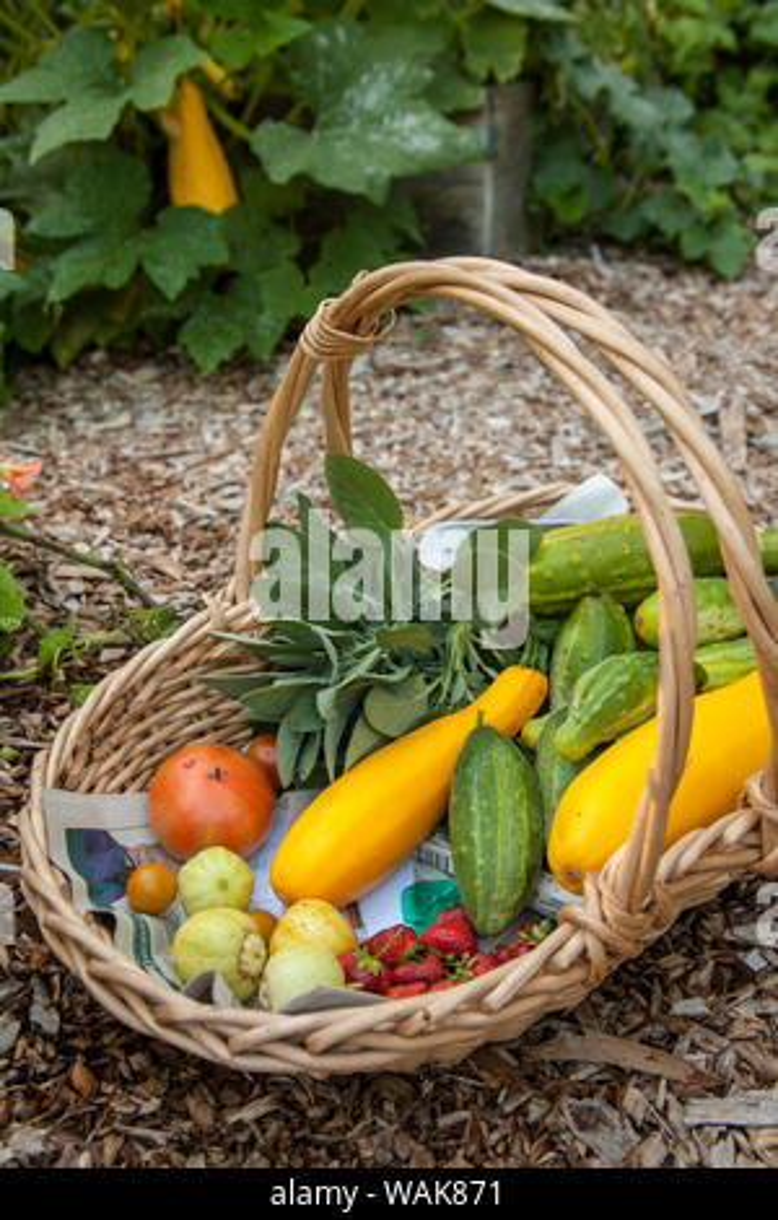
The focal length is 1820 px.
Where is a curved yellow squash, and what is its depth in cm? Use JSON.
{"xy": [390, 800], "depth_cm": 108.1}
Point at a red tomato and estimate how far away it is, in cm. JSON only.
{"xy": [211, 800], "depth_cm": 109.0}
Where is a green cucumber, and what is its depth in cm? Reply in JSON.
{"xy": [494, 829], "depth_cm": 103.8}
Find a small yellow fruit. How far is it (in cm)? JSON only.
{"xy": [312, 927], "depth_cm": 102.0}
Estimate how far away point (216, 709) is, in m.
1.19
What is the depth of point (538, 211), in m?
2.12
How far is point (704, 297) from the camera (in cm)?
202.2
